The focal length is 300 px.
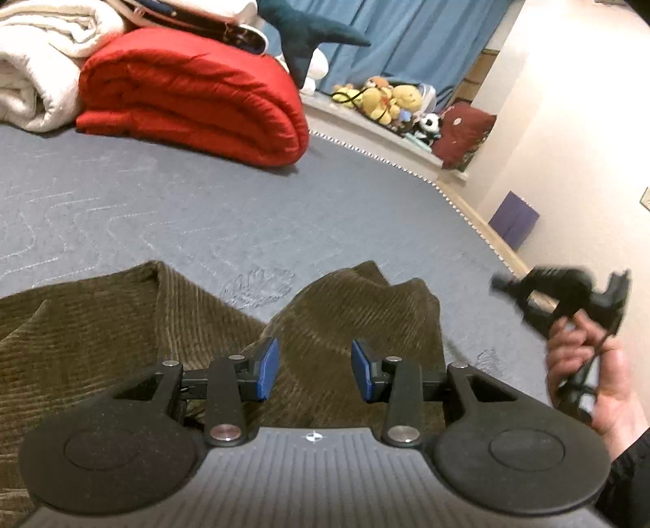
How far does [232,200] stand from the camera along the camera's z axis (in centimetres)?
52.2

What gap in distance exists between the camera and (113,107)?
0.491 metres

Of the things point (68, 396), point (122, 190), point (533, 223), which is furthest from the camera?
point (533, 223)

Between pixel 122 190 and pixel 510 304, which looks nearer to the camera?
pixel 122 190

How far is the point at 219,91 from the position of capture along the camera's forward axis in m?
0.507

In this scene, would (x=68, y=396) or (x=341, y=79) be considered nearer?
(x=68, y=396)

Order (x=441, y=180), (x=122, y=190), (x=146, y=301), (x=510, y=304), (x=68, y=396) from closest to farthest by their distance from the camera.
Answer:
(x=68, y=396), (x=146, y=301), (x=122, y=190), (x=510, y=304), (x=441, y=180)

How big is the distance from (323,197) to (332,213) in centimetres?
6.4

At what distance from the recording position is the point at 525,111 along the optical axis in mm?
1122

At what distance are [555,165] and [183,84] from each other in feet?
5.114

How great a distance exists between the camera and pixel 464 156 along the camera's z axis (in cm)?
126.3

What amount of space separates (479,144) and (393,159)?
45.4 cm

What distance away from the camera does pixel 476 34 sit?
4.393 feet

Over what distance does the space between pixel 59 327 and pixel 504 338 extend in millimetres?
738

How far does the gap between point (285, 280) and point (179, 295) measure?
0.536ft

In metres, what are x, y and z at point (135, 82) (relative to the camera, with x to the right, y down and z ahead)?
(-0.373, -0.393, 0.458)

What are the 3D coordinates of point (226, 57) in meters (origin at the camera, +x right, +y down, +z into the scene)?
(-0.180, -0.438, 0.489)

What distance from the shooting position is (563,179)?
101.8 cm

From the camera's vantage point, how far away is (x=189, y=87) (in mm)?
489

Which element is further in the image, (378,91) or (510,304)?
(378,91)

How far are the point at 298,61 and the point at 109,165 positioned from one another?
1.798ft

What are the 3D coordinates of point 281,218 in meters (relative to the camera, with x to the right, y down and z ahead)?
(-0.059, -0.094, 0.539)

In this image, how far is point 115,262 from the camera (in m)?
0.306
